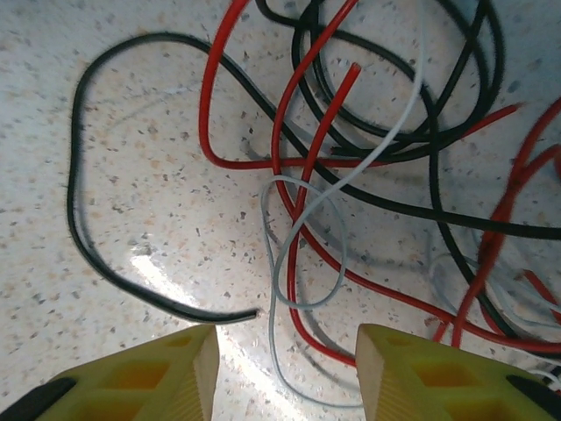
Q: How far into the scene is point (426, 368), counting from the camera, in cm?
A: about 7.1 cm
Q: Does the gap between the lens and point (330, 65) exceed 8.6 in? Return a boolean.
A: false
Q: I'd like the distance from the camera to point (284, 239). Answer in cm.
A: about 14.6 cm
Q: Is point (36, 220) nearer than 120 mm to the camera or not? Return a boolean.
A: false
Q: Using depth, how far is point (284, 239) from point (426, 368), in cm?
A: about 8.3 cm
